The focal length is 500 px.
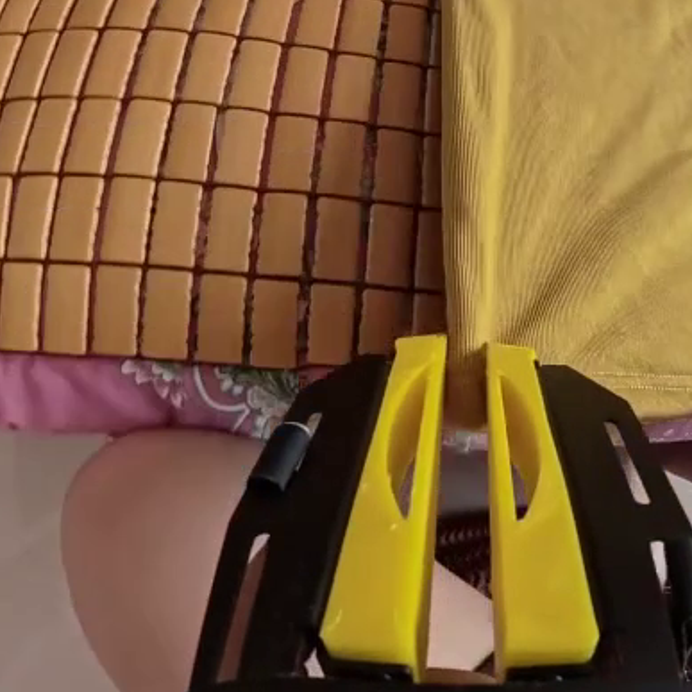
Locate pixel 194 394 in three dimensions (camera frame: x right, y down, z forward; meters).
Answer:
(-0.070, 0.022, 0.230)

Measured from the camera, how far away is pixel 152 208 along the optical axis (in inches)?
8.63

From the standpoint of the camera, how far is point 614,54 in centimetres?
24.3

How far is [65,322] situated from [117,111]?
0.097 meters

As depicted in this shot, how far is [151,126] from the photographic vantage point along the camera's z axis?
218mm

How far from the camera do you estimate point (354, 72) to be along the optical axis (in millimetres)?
230

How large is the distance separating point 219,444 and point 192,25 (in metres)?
0.200

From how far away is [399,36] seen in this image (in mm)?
234

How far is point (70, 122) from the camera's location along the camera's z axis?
8.40 inches

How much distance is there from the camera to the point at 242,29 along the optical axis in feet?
0.743

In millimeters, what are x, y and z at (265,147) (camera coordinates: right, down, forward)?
(-40, -90, 226)

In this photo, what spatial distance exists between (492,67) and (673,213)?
0.425 feet

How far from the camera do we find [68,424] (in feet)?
0.760

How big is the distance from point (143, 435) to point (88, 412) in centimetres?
3.0

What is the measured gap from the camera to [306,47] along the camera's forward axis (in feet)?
0.751

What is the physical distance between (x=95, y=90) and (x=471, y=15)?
7.47 inches

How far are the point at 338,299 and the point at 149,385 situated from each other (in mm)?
95

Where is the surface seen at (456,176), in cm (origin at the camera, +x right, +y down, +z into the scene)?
(4.4, -7.1, 19.9)
